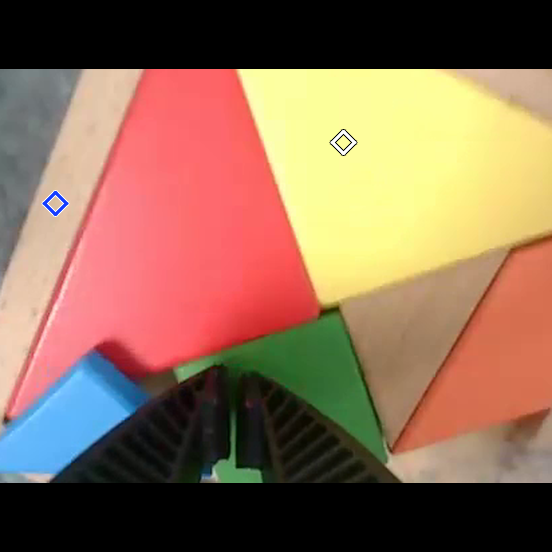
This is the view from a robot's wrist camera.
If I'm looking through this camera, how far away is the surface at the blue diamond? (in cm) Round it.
12 centimetres.

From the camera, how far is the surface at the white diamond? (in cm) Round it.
11 centimetres.

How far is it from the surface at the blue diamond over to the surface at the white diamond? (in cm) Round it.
6 centimetres.

